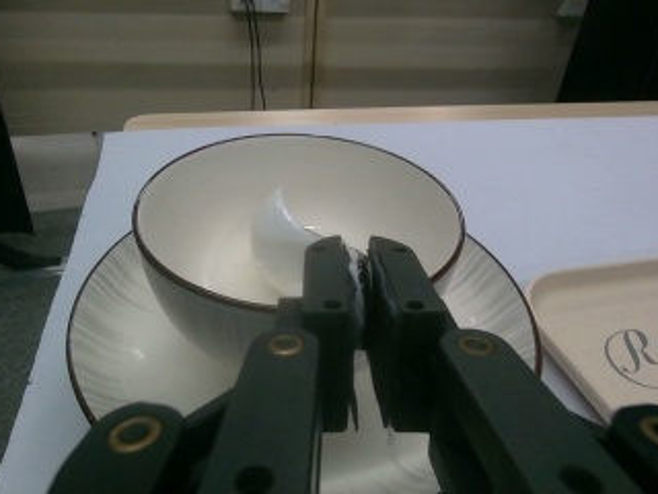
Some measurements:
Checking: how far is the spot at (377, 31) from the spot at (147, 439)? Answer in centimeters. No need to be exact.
I'd say 152 centimeters.

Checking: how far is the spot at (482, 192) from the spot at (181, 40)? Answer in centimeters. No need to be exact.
I'd say 116 centimeters.

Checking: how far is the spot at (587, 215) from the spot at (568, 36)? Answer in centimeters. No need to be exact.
I'd say 157 centimeters.

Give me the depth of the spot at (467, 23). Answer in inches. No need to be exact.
About 57 inches from the camera.

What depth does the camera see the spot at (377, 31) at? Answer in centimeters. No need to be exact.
140 centimeters or so.

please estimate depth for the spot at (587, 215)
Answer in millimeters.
The camera is 315 millimeters from the spot at (587, 215).

